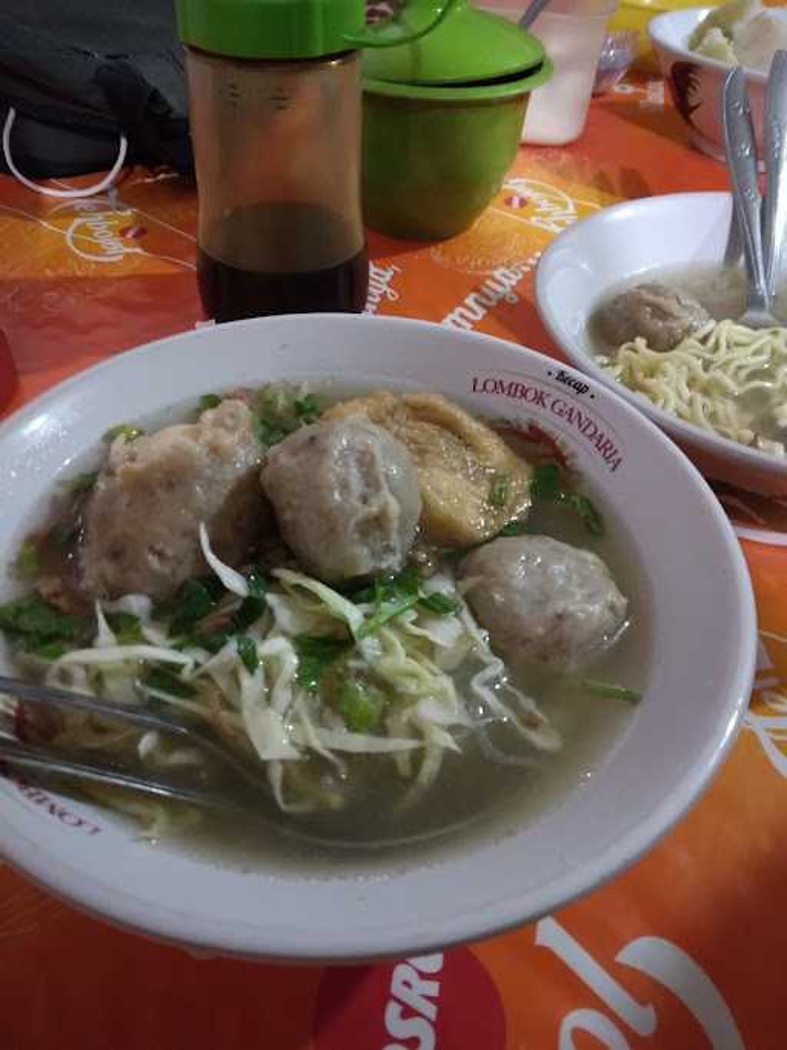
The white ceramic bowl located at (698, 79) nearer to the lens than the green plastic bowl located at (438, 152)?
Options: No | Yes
No
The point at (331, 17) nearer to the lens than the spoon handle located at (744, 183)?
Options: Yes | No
Yes
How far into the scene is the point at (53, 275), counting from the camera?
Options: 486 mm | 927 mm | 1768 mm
486 mm
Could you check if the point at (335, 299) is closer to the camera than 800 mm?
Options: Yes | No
Yes
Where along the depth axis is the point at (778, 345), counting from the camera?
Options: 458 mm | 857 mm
458 mm
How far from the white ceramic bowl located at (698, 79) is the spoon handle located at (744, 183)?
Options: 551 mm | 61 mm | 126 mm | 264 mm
126 mm
